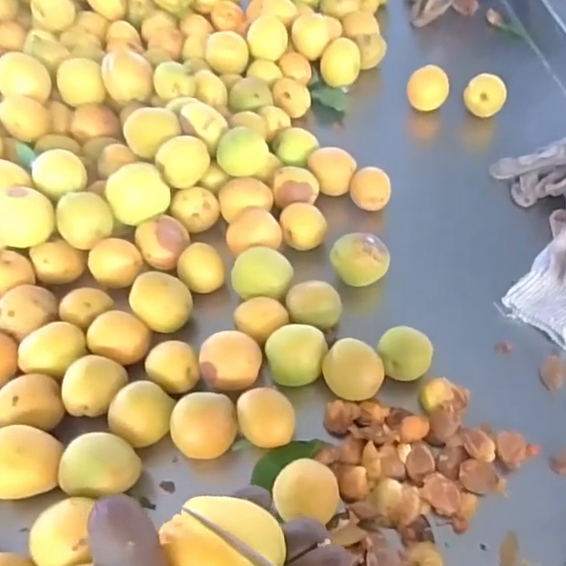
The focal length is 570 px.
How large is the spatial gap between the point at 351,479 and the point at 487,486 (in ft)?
0.298

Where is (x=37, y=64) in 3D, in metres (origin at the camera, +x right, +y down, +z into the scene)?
(-0.232, -0.207, 0.604)

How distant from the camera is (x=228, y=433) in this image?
0.377m

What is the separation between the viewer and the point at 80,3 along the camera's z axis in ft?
2.534

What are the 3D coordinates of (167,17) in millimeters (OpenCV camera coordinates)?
(-135, -315, 743)

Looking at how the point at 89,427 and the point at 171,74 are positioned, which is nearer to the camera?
the point at 89,427

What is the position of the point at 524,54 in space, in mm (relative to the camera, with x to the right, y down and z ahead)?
(322, -303, 766)

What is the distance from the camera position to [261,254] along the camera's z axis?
1.526 feet

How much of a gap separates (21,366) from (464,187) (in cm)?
45.4

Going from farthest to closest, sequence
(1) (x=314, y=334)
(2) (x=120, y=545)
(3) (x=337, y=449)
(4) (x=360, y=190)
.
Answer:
(4) (x=360, y=190) → (1) (x=314, y=334) → (3) (x=337, y=449) → (2) (x=120, y=545)

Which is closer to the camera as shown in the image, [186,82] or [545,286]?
[545,286]

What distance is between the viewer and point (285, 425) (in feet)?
1.239

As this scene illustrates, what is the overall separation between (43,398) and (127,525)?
0.217m

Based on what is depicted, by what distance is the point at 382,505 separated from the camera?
347 mm

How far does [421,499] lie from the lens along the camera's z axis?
0.347 m

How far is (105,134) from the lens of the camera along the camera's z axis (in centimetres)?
59.8

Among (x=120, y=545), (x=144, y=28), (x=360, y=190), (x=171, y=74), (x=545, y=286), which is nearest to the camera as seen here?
(x=120, y=545)

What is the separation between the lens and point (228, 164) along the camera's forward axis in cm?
52.2

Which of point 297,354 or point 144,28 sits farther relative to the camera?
point 144,28

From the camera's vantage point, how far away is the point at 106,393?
0.399 metres

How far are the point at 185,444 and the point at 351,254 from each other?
19.4 centimetres

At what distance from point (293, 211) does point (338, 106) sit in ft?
0.700

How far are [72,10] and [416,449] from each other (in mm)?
632
